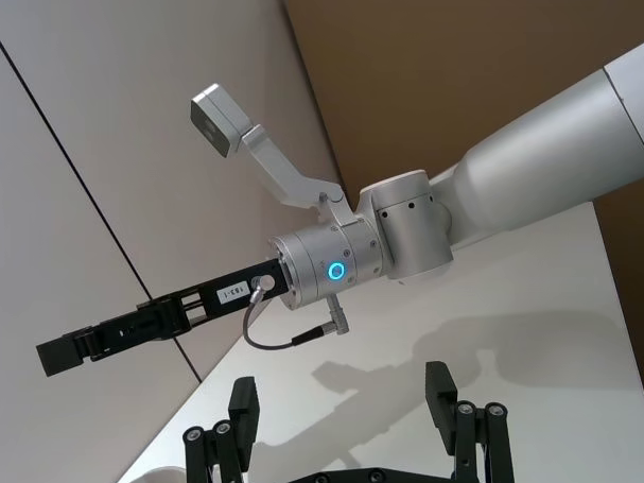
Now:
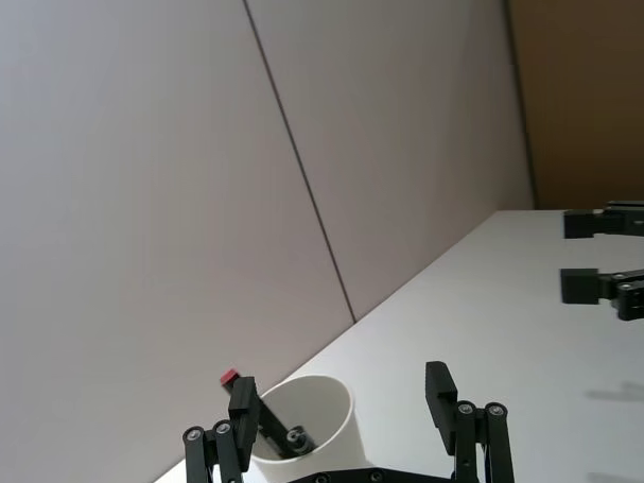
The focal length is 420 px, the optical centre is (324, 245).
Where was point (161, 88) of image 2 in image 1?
out of view
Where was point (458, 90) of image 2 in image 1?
[269, 132]
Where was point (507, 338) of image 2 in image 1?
[348, 365]
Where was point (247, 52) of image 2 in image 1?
[19, 111]
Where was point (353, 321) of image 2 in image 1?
[199, 381]
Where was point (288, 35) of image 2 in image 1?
[71, 90]
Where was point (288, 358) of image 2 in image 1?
[127, 446]
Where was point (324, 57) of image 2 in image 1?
[119, 111]
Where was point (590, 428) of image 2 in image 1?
[424, 436]
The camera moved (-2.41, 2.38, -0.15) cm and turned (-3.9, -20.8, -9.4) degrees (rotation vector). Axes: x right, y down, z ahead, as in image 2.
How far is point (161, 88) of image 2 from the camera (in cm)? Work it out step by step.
Same point in image 1: out of view, so can't triangulate
Estimated depth: about 43.2 cm
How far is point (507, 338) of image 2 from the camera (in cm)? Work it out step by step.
Same point in image 1: (348, 365)
Lens distortion: small
With the camera's turn undone = (348, 365) rotated by (3.9, 20.8, 9.4) degrees = (489, 359)
Parallax in y = 359 - 338 = 21 px
Pixels from centre = 359 - 245 = 114 px
Depth = (focal length * move down - pixels from centre * move ahead) / parallax = (420 * 2.38 - 114 * (-0.15)) / 21 = (999.6 - (-17.1)) / 21 = 1016.7 / 21 = 48.4 cm
